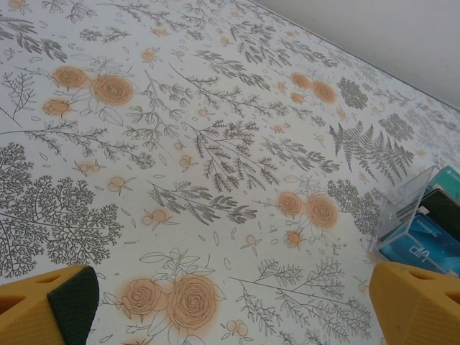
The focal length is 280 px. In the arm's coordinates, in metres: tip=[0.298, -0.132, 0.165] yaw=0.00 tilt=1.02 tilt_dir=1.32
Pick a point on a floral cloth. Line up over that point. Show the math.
Floral cloth: at (198, 151)
Going straight down, the gripper lands at: (158, 311)
Gap right in the picture ≈ 0.023 m
Gap up in the picture ≈ 0.152 m
Picture right, in the arm's axes = (cos(yaw), sin(yaw)) = (cos(0.00), sin(0.00)) = (1.000, 0.000)
Picture up, in the arm's axes = (-sin(yaw), cos(yaw)) = (0.000, 1.000)
Move = gap right * picture right + gap up * picture up = 0.023 * (1.000, 0.000) + 0.152 * (0.000, 1.000) = (0.023, 0.152) m
Goal = tip + move = (0.298, -0.132) + (0.023, 0.152) = (0.321, 0.020) m
Length of the move = sqrt(0.023^2 + 0.152^2) = 0.154 m
Lined up to begin with (within 0.02 m)? 0.154 >= 0.02, so no
